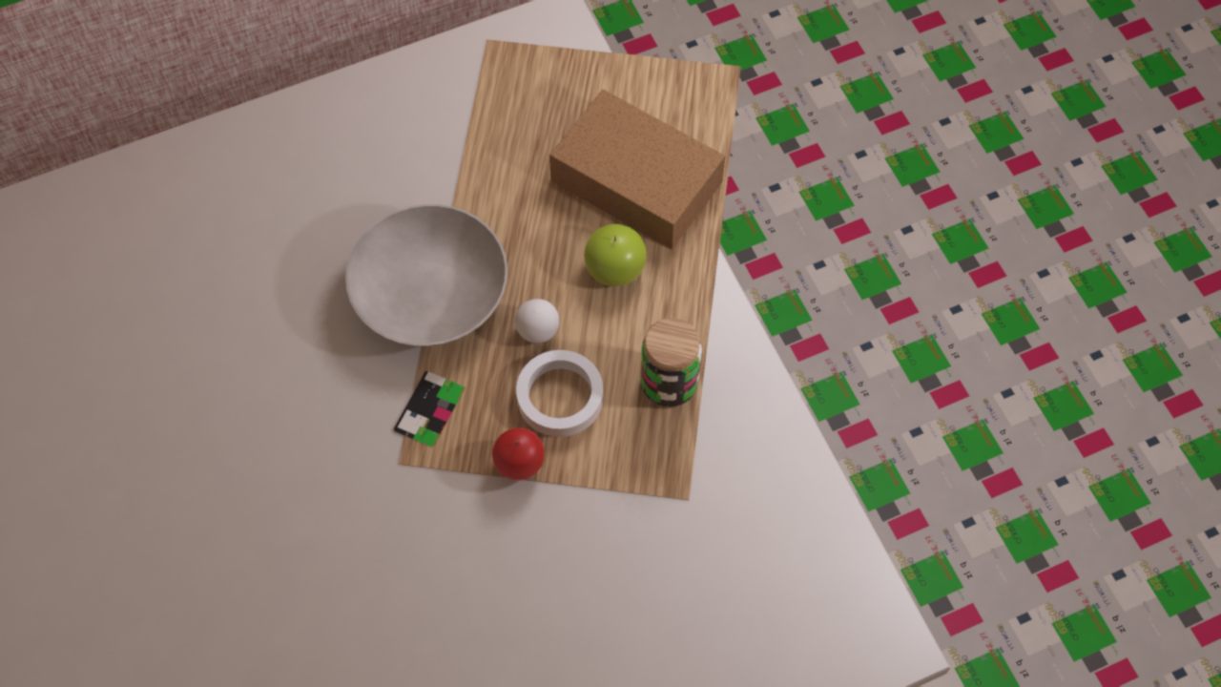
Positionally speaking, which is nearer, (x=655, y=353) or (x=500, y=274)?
(x=655, y=353)

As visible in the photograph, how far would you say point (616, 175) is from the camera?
1.983 metres

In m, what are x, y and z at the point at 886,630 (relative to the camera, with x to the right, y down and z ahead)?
(0.308, 0.320, 1.787)

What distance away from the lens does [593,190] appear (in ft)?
6.569

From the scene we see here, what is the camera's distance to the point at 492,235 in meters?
1.961

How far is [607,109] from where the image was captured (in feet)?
6.650

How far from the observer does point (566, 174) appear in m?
2.011

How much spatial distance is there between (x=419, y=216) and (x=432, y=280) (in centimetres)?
8.1

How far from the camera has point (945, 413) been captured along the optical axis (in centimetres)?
266.6

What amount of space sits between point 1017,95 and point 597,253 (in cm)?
132.4

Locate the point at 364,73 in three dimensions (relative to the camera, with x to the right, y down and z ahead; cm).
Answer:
(-32.7, -35.8, 213.0)

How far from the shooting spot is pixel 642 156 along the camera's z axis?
1.995 m

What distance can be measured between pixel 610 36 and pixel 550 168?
41.65 inches

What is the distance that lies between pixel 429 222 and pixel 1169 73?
1.637 metres

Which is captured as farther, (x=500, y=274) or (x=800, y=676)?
(x=500, y=274)

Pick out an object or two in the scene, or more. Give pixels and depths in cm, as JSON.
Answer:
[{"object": "bowl", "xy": [426, 275], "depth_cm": 198.6}]

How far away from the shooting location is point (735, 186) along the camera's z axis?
9.406ft

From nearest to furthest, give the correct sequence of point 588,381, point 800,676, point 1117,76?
point 800,676
point 588,381
point 1117,76
